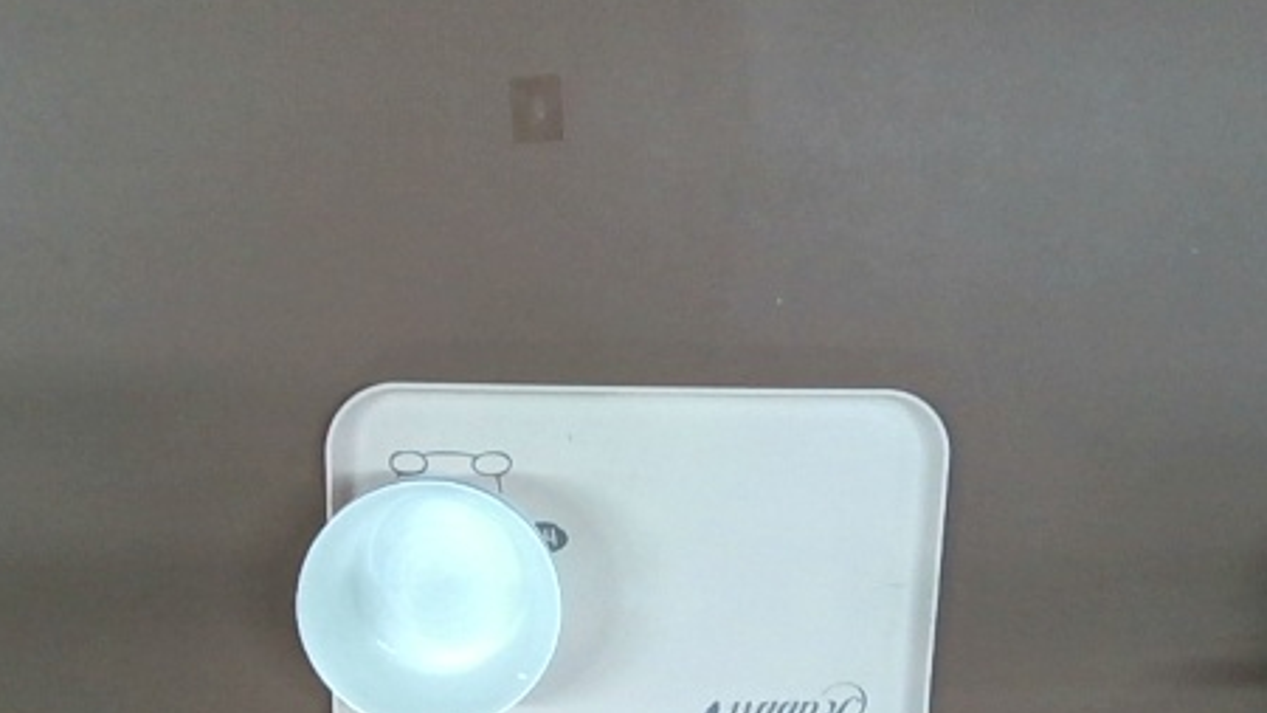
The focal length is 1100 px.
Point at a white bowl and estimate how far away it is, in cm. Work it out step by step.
Pixel: (429, 607)
Endpoints: (297, 605), (558, 605)
Size in the image = 558 - 297 = 261 px
Real size ~ 11.9 cm
Distance = focal length * real size / size in the image = 1100 * 11.9 / 261 = 50.2 cm
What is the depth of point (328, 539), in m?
0.494
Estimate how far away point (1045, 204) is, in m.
0.529
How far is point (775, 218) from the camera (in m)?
0.525
